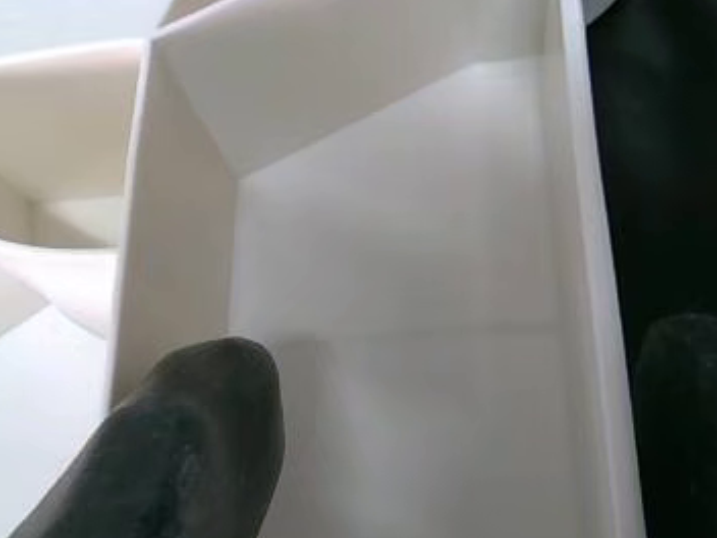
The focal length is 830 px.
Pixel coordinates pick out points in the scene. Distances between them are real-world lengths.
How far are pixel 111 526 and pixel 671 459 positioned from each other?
5.4 centimetres

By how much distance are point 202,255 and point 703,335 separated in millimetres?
73

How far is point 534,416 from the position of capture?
0.108 meters

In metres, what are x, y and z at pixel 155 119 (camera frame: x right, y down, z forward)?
(-0.028, -0.021, 0.119)

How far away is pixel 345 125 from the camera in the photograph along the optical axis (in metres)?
0.142

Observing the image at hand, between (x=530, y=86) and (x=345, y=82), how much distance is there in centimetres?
3.1

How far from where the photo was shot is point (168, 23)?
0.129 m

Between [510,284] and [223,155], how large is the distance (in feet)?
0.171

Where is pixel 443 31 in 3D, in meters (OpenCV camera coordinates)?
(0.014, -0.038, 0.135)

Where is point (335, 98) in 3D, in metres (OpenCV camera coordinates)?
(-0.004, -0.028, 0.138)

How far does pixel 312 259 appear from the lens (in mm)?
132

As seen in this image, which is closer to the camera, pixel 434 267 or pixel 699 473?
pixel 699 473

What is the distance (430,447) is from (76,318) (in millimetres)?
61

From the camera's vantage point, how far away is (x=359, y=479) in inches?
4.25

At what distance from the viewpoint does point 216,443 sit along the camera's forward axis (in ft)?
0.246

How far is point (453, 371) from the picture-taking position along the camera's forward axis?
0.381 ft

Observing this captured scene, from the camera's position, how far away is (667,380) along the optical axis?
0.083 meters

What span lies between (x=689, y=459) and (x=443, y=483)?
0.037 m

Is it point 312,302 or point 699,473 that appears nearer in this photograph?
point 699,473

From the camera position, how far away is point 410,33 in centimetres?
13.3

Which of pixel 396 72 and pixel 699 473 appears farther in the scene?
pixel 396 72
